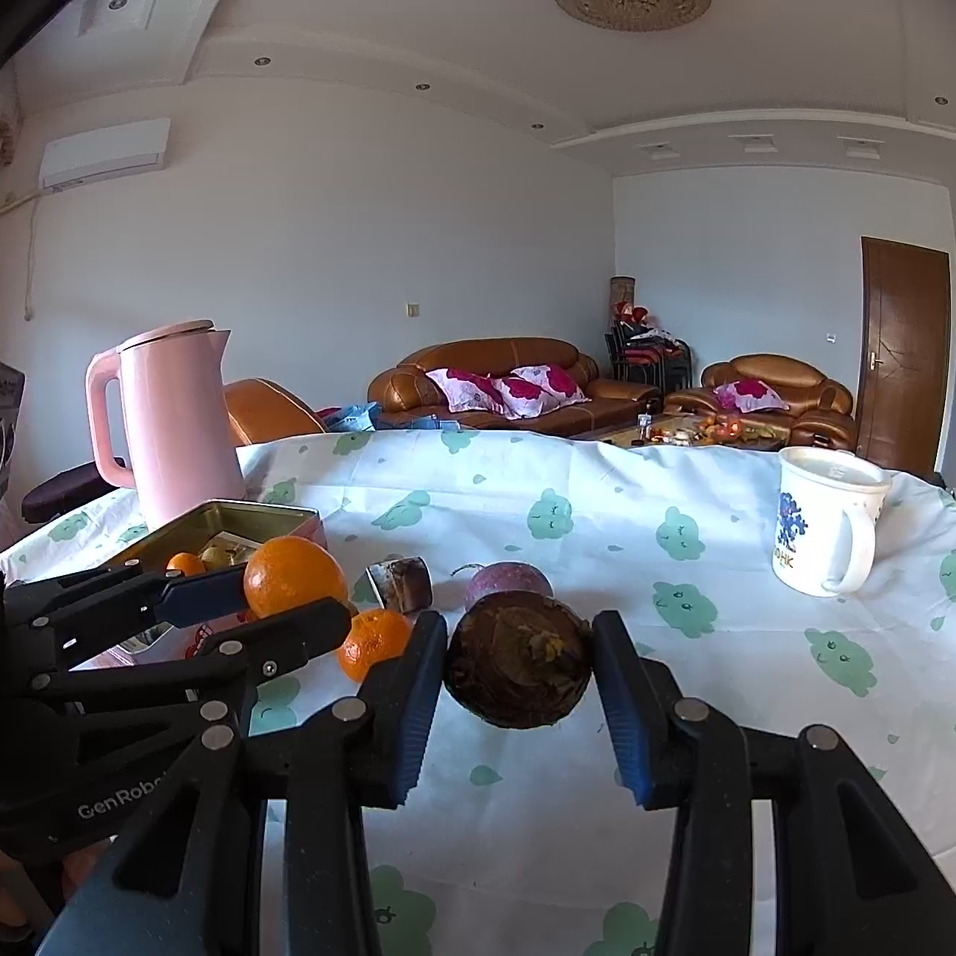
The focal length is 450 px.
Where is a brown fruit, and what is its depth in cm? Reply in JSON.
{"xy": [520, 660], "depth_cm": 10.7}
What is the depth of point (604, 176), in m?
3.802
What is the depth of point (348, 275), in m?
2.455
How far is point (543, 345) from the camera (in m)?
3.511
